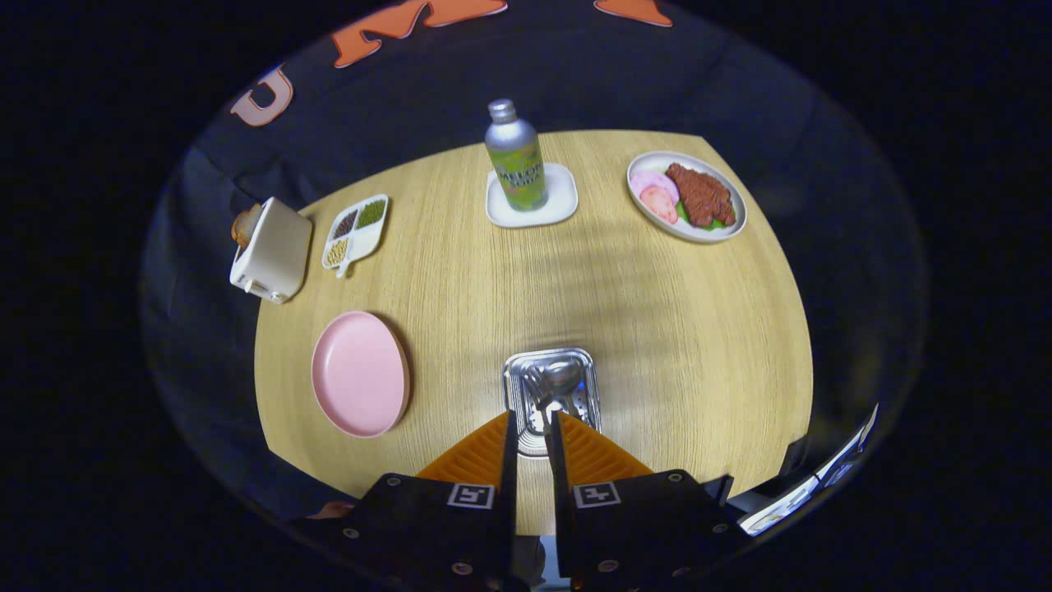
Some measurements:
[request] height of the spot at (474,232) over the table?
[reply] 0.00 m
